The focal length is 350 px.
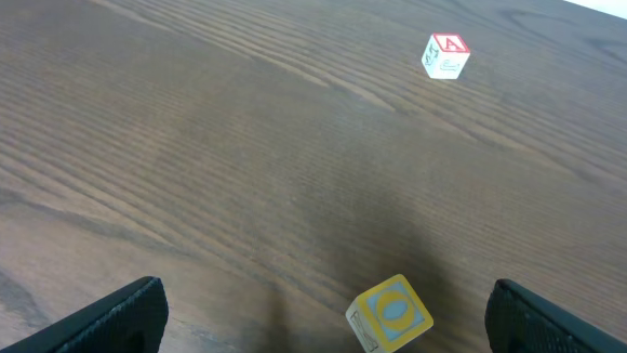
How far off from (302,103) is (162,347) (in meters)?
0.198

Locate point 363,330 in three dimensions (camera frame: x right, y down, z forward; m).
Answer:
(0.026, 0.078, 0.178)

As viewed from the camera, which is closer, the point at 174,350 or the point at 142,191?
the point at 174,350

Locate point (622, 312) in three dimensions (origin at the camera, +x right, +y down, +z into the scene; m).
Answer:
(0.198, 0.087, 0.217)

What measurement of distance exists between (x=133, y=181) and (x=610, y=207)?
0.355 meters

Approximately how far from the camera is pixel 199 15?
35.0cm

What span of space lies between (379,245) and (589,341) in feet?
0.546

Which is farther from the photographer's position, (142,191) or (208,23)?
(208,23)

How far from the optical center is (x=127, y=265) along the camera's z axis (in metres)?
0.201

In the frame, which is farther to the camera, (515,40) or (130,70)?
(515,40)

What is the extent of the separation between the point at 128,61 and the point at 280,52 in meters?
0.131

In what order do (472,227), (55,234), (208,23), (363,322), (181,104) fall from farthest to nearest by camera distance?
(208,23) > (181,104) > (472,227) > (55,234) > (363,322)

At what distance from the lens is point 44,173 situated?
22.9 centimetres

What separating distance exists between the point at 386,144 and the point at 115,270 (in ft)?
0.663

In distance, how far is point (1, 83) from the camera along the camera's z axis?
0.269m

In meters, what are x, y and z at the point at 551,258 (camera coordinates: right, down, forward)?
(0.164, 0.056, 0.235)

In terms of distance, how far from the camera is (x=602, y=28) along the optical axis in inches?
17.55

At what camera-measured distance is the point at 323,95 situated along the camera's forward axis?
30.3cm

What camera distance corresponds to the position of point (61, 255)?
0.200 meters

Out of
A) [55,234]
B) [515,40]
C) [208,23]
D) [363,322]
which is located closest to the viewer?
[363,322]

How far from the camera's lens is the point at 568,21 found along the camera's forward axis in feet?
1.462

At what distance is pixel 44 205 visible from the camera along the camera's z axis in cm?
21.6

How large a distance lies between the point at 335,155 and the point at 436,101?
121 millimetres
